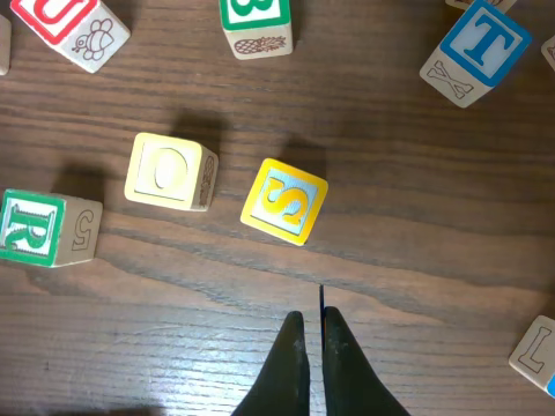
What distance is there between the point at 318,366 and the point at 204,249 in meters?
0.120

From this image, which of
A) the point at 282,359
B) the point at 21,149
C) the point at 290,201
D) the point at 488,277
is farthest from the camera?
the point at 21,149

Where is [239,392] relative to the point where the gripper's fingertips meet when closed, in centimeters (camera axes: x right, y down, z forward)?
(-2.5, 5.7, 9.3)

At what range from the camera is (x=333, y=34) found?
0.624 ft

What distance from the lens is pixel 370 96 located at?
0.187 meters

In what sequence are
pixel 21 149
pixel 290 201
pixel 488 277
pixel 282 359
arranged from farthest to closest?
1. pixel 21 149
2. pixel 488 277
3. pixel 290 201
4. pixel 282 359

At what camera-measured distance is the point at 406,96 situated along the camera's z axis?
0.186 meters

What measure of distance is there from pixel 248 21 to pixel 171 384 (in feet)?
0.576

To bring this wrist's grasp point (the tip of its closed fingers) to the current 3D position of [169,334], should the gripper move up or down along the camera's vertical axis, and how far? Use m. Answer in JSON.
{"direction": "down", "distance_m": 0.029}

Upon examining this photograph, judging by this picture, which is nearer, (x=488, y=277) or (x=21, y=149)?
(x=488, y=277)

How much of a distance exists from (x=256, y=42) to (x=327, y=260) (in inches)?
4.32

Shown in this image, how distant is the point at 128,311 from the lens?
7.62 inches

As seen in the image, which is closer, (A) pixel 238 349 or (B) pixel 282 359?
(B) pixel 282 359

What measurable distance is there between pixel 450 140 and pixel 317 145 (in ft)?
0.221

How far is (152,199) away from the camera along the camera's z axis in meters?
0.165

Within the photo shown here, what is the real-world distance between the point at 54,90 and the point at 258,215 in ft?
0.431

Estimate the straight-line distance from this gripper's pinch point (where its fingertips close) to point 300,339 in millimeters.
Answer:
19

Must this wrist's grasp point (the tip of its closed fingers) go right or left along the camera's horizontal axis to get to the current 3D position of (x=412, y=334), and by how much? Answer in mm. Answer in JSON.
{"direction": "right", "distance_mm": 60}

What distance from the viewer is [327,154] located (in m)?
0.188

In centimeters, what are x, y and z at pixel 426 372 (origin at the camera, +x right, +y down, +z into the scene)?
(7.4, 8.1, 18.0)

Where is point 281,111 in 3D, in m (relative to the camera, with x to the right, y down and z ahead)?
(0.002, -0.049, 0.191)

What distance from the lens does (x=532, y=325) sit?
0.175 m

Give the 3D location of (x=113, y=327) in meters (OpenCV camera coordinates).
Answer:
(-0.082, 0.060, 0.194)

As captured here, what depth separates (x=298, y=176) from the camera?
0.158 m

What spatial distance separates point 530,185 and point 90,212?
21.7 centimetres

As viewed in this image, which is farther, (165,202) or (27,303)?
(27,303)

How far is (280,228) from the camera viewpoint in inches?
6.25
